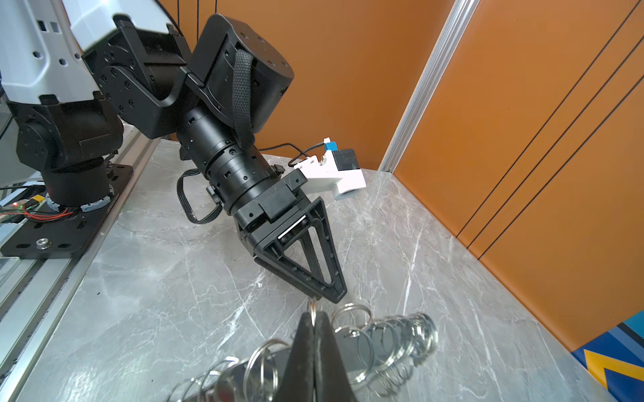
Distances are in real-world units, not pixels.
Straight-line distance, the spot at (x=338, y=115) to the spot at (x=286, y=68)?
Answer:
Close to 541 millimetres.
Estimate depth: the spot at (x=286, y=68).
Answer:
Roughly 190 millimetres from the viewpoint.
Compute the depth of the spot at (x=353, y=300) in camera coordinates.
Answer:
340 millimetres, roughly.
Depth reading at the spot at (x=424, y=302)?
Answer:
About 378 millimetres from the camera.
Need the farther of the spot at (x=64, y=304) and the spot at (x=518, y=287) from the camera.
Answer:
The spot at (x=518, y=287) lies farther out.
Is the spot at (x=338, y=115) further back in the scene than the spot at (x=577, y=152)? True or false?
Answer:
true
